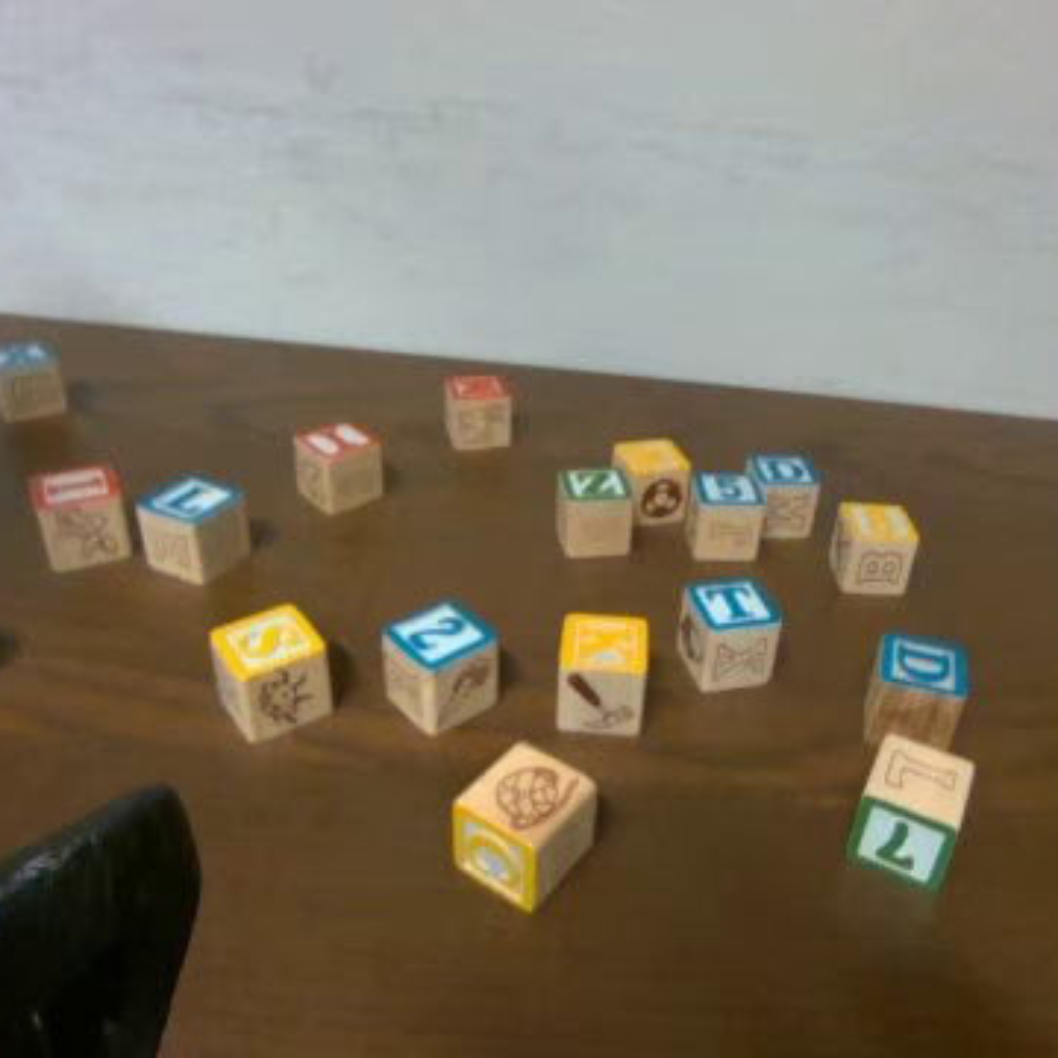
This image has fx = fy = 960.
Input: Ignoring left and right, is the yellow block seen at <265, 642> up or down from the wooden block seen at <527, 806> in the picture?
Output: up
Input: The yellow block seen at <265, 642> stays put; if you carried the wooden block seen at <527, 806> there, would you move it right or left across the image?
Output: left
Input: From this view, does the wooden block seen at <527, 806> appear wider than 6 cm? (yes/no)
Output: no
